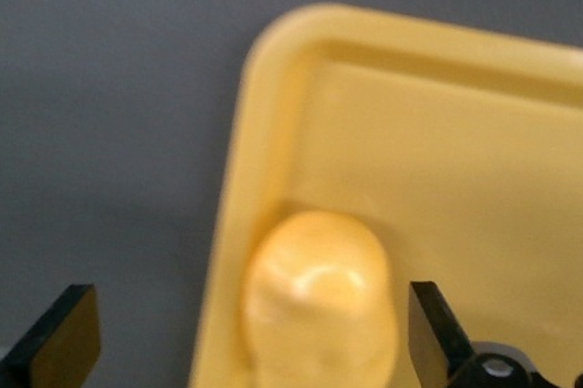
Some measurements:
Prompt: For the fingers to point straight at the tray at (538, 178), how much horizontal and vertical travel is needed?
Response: 127 millimeters to the right, then 26 millimeters up

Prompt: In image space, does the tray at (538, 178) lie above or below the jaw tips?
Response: above

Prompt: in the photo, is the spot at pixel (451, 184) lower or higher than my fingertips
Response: higher

